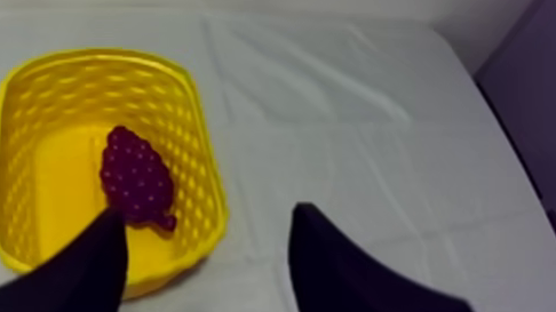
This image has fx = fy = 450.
The maximum extent of the grapes is roughly 0.094 m.
The image puts the basket at a depth of 0.407 m.
The grapes measure 0.063 m across.
